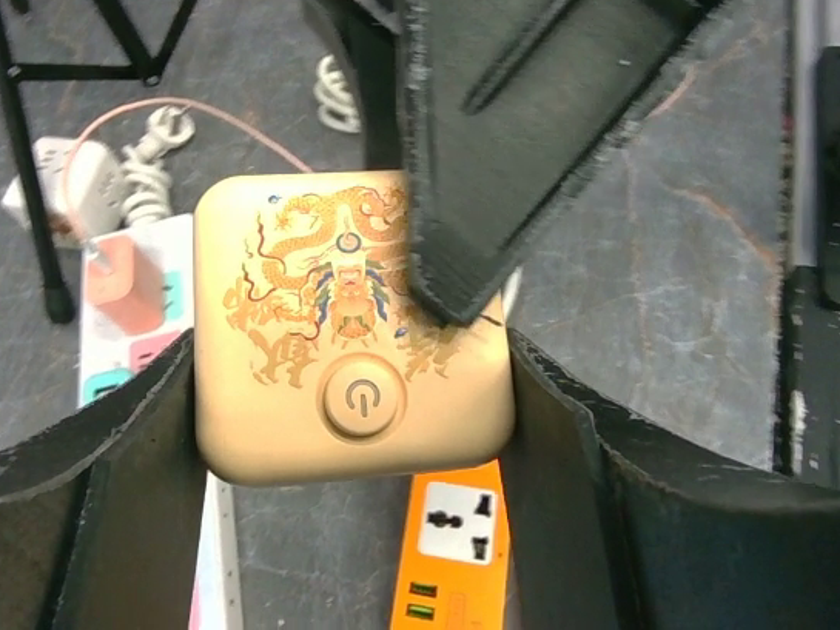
Of the orange power strip and the plug at column 125, row 276, the shallower in depth is the orange power strip.
The real width of the plug at column 125, row 276 is roughly 1.8 in.
